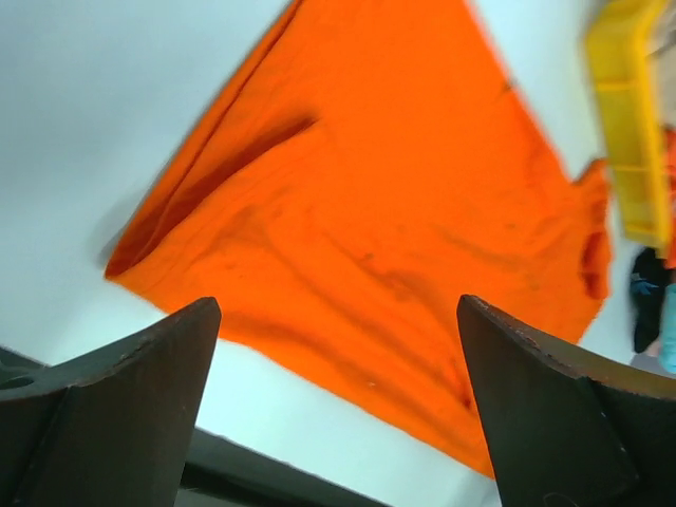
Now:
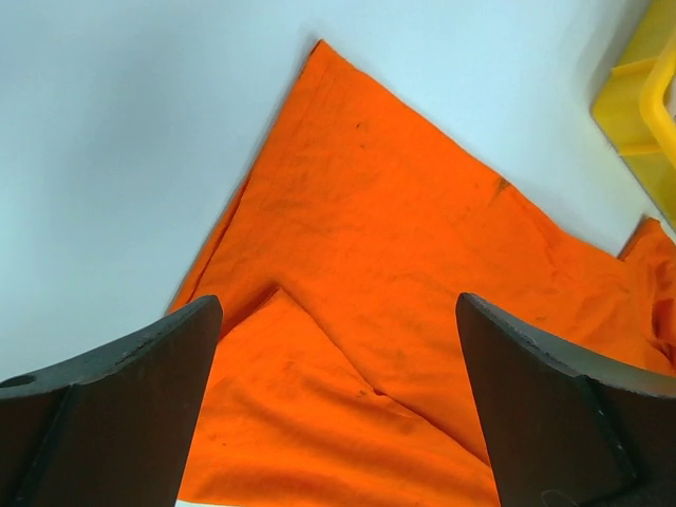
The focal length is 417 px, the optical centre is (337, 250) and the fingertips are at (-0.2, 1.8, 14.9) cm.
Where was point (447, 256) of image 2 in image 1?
[454, 142]
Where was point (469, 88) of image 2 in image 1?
out of view
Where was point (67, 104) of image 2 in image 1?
out of view
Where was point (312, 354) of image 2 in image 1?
[330, 205]
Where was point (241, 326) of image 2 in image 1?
[274, 152]
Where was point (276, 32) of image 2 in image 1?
out of view
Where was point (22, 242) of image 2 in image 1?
out of view
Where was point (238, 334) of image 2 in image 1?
[268, 161]
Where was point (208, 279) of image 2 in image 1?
[249, 90]
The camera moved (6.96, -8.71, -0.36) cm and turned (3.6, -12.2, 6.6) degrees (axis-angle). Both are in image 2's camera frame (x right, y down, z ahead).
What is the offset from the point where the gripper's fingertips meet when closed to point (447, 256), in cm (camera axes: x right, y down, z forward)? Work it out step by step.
Match in image 1: (454, 142)
Lens distortion: small
With the camera's turn undone = (454, 142) rotated by (-3.6, 12.2, -6.6) degrees = (541, 143)
Disparity in y = 143 - 256 = -113 px
Pixels from centre = 143 - 250 = -107 px
Depth = (focal length · move down - pixels from centre · move ahead) / disparity = (417 · (-8.71) - (-107) · (-0.36)) / (-113) = (-3632.07 - 38.52) / (-113) = -3670.59 / (-113) = 32.5 cm
Right of the camera = (x - centre x) · depth / focal length = (447 - 337) · 32.5 / 417 = 8.6 cm
Down from the camera = (y - centre y) · depth / focal length = (256 - 250) · 32.5 / 417 = 0.5 cm
Offset = (right, down, depth) - fingertips = (8.6, 0.5, 32.5) - (-0.2, 1.8, 14.9) = (8.8, -1.3, 17.6) cm
Between the fingers? no
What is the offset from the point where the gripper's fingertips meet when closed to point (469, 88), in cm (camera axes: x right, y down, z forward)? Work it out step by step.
Match in image 1: out of view, so can't triangulate
Depth ≈ 30.5 cm
Right of the camera = (x - centre x) · depth / focal length = (469 - 337) · 30.5 / 417 = 9.7 cm
Down from the camera = (y - centre y) · depth / focal length = (88 - 250) · 30.5 / 417 = -11.8 cm
Offset = (right, down, depth) - fingertips = (9.7, -11.8, 30.5) - (-0.2, 1.8, 14.9) = (9.9, -13.6, 15.6) cm
Between the fingers? no
